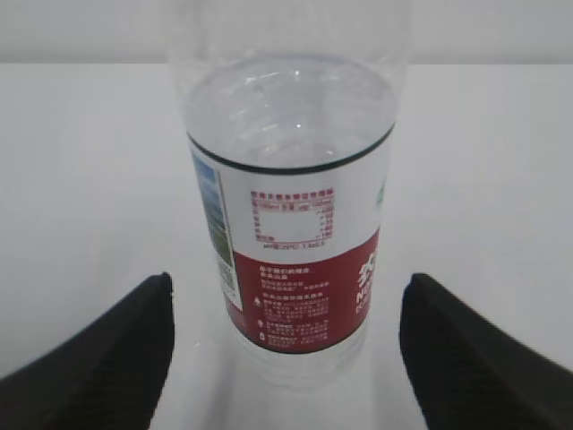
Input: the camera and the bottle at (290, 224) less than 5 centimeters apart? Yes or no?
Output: no
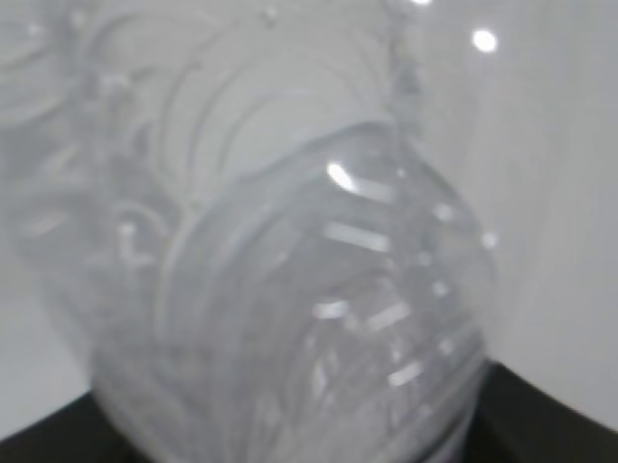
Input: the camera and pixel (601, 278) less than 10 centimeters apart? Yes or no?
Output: no
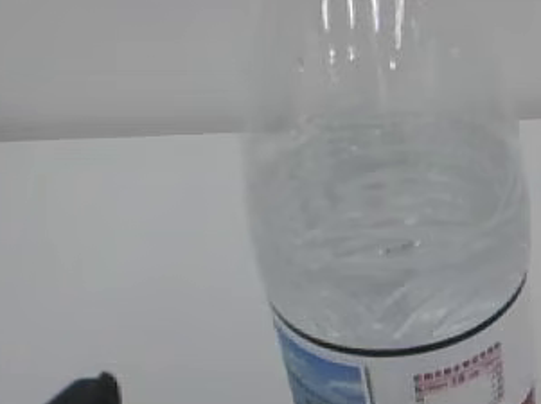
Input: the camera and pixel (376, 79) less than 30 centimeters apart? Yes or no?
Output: yes
